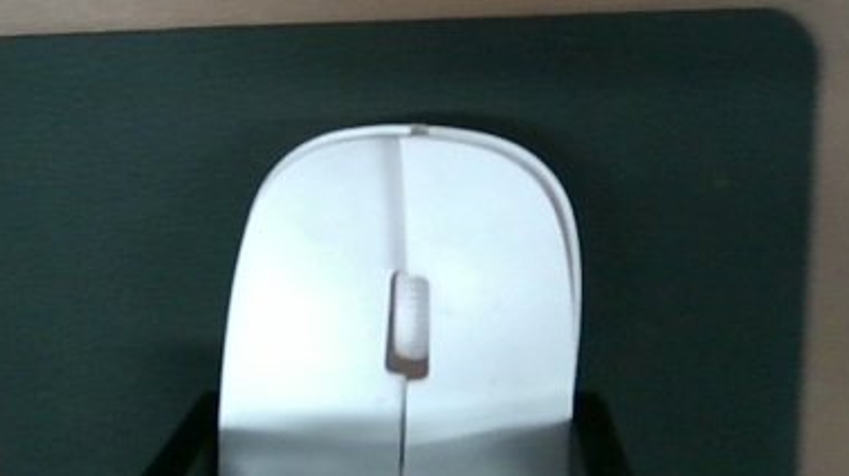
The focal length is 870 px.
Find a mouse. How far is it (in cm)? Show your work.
Location: (405, 310)
Edge pixels: (221, 392), (571, 397)
Apparent span = √((571 - 221)² + (397 - 392)²) = 350 px
True span ≈ 5.6 cm
Distance from the camera = focal length × true span / apparent span = 870 × 5.6 / 350 = 13.9 cm
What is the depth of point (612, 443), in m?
0.140
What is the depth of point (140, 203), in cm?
16.3
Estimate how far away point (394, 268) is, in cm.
13.7
